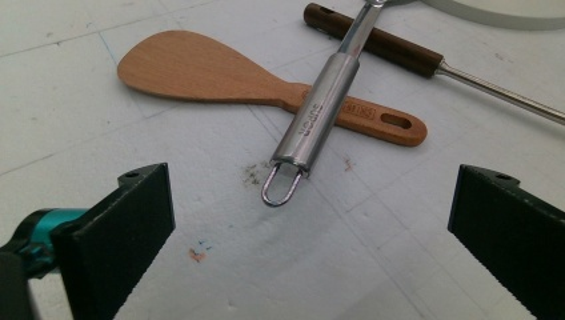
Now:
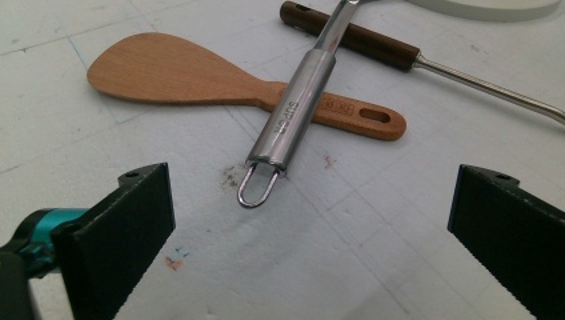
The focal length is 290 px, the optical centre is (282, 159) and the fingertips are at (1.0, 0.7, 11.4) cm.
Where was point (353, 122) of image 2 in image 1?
[375, 126]
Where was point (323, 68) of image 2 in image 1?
[346, 72]
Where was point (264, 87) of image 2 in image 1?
[287, 88]
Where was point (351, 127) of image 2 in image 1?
[372, 131]
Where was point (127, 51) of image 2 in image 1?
[154, 47]
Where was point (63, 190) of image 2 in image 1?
[94, 179]
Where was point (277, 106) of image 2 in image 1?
[301, 107]
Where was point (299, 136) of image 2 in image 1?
[322, 138]
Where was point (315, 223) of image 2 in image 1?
[334, 224]
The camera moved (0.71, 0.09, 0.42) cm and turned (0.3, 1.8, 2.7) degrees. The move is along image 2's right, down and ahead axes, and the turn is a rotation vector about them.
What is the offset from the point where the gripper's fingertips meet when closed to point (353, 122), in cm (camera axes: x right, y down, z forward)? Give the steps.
Match in image 1: (375, 126)
Lens distortion: small
Without the rotation = (375, 126) rotated by (-0.3, -1.8, -2.7) degrees = (363, 124)
Shift in x = 363 - 353 = 10 px
Pixels from centre = 363 - 282 = 81 px
Depth = (focal length · move right - pixels from centre · move ahead) / shift = (290 · 0.71 - 81 · 0.42) / 10 = (205.9 - 34.02) / 10 = 171.88 / 10 = 17.2 cm
Right of the camera = (x - centre x) · depth / focal length = (353 - 282) · 17.2 / 290 = 4.2 cm
Down from the camera = (y - centre y) · depth / focal length = (122 - 159) · 17.2 / 290 = -2.2 cm
Offset = (right, down, depth) - fingertips = (4.2, -2.2, 17.2) - (1.0, 0.7, 11.4) = (3.2, -2.9, 5.8) cm
Would closing now pinch that exact spot? no
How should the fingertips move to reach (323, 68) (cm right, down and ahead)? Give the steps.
Match in image 1: (346, 72)
Lens distortion: small
Without the rotation = (346, 72) rotated by (-0.3, -1.8, -2.7) degrees = (332, 72)
Shift in x = 332 - 323 = 9 px, too small to triangulate
Estimated depth ≈ 18.1 cm
Right of the camera = (x - centre x) · depth / focal length = (323 - 282) · 18.1 / 290 = 2.6 cm
Down from the camera = (y - centre y) · depth / focal length = (68 - 159) · 18.1 / 290 = -5.7 cm
Offset = (right, down, depth) - fingertips = (2.6, -5.7, 18.1) - (1.0, 0.7, 11.4) = (1.6, -6.4, 6.7) cm
Would closing now pinch that exact spot? no
